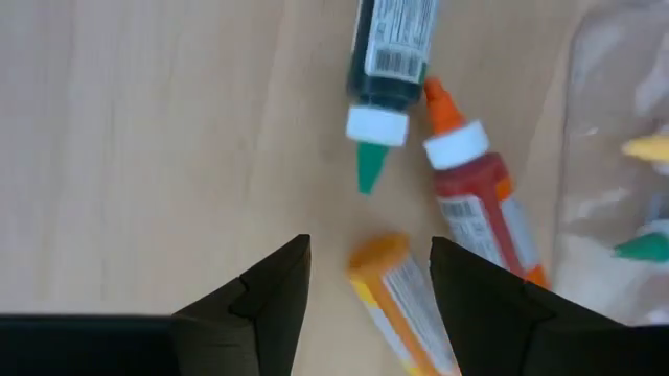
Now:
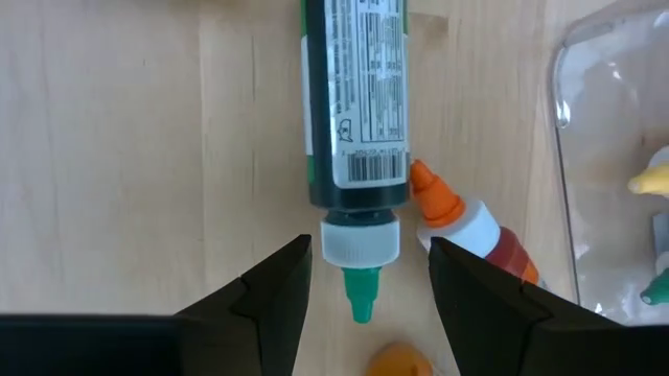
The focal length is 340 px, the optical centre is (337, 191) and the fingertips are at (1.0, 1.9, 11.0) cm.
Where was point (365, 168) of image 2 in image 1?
[388, 62]
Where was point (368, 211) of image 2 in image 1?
[385, 97]
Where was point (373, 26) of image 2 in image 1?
out of view
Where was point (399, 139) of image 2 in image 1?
[419, 48]
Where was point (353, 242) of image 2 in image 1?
[371, 121]
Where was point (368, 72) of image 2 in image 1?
out of view
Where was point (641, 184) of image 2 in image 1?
[632, 146]
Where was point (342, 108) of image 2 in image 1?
[381, 14]
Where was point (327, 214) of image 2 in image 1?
[357, 100]
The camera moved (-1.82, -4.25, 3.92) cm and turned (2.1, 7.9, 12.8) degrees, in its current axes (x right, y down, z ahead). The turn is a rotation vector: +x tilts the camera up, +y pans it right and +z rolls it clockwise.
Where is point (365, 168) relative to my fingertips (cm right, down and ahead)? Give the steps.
Match in image 1: (388, 62)
Lens distortion: small
With the camera's turn undone = (388, 62) rotated by (-2.1, -7.9, -12.8) degrees = (313, 74)
Shift in y = 74 - 168 = -94 px
Pixels from centre = 74 - 191 = -117 px
Depth = (focal length * move down - pixels from centre * move ahead) / shift = (340 * (-4.25) - (-117) * 3.92) / (-94) = (-1445 - (-458.64)) / (-94) = -986.36 / (-94) = 10.5 cm
Right of the camera = (x - centre x) * depth / focal length = (365 - 337) * 10.5 / 340 = 0.9 cm
Down from the camera = (y - centre y) * depth / focal length = (168 - 191) * 10.5 / 340 = -0.7 cm
From the fingertips = (right, down, depth) - fingertips = (0.9, -0.7, 10.5) - (1.0, 1.9, 11.0) = (-0.1, -2.6, -0.5) cm
If I closed now, would that point be between the fingertips? no
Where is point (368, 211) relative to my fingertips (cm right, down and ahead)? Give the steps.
Match in image 1: (385, 97)
Lens distortion: small
With the camera's turn undone = (385, 97) rotated by (-2.1, -7.9, -12.8) degrees = (318, 108)
Shift in y = 108 - 211 = -103 px
Pixels from centre = 108 - 191 = -83 px
Depth = (focal length * move down - pixels from centre * move ahead) / shift = (340 * (-4.25) - (-83) * 3.92) / (-103) = (-1445 - (-325.36)) / (-103) = -1119.64 / (-103) = 10.9 cm
Right of the camera = (x - centre x) * depth / focal length = (368 - 337) * 10.9 / 340 = 1.0 cm
Down from the camera = (y - centre y) * depth / focal length = (211 - 191) * 10.9 / 340 = 0.6 cm
From the fingertips = (right, down, depth) - fingertips = (1.0, 0.6, 10.9) - (1.0, 1.9, 11.0) = (0.0, -1.3, -0.1) cm
If I closed now, would that point be between the fingertips? maybe
